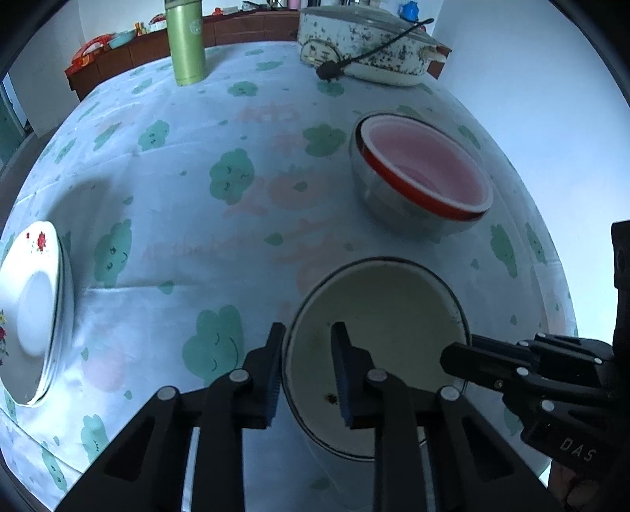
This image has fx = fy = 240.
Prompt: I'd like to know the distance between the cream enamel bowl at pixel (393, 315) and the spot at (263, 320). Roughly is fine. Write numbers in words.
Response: Eight centimetres

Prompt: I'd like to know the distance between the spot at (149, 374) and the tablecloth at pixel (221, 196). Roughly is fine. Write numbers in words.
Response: Fifteen centimetres

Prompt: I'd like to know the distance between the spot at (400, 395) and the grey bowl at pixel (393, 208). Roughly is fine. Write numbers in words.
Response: Twelve centimetres

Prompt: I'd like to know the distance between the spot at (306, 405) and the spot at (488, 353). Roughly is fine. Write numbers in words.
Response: Ten centimetres

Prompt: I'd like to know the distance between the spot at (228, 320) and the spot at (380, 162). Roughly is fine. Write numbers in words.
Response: Fourteen centimetres

